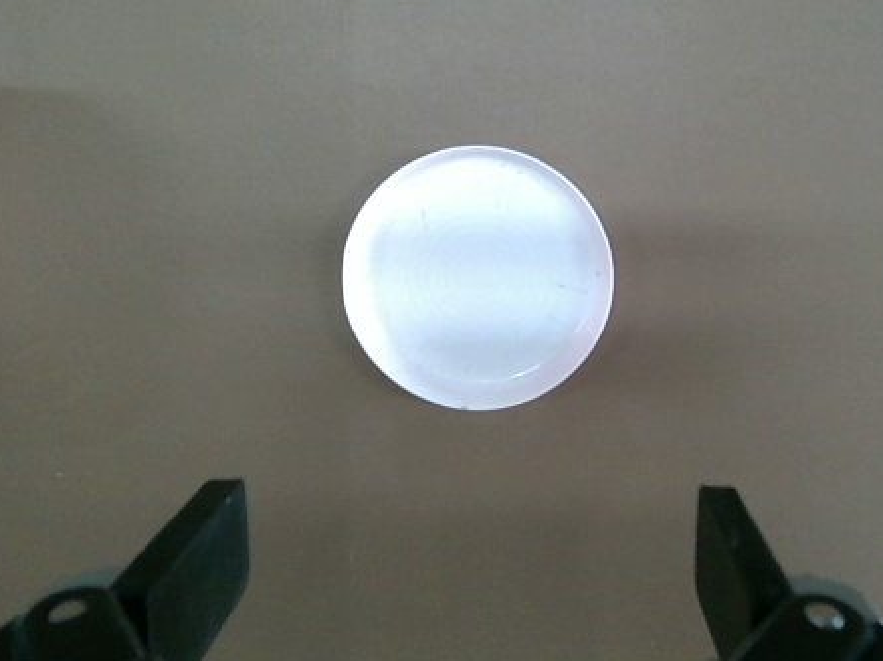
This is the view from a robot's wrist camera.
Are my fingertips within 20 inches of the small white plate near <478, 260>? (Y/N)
Y
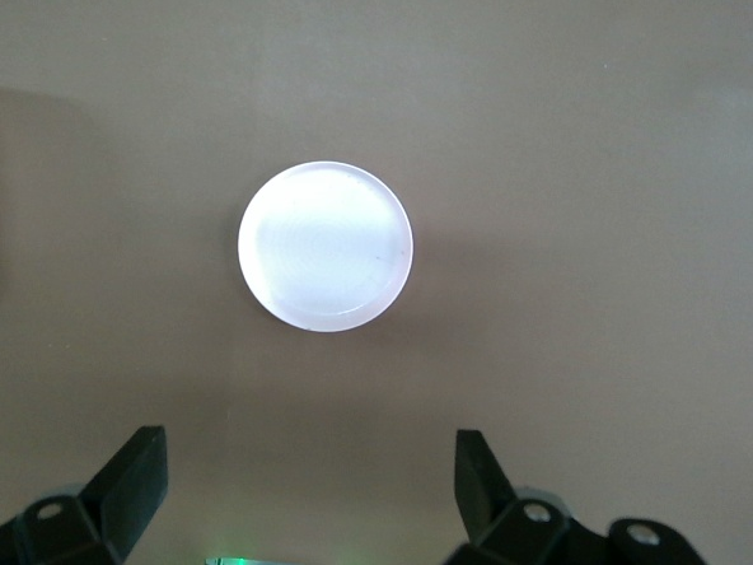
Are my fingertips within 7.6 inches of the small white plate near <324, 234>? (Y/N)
N
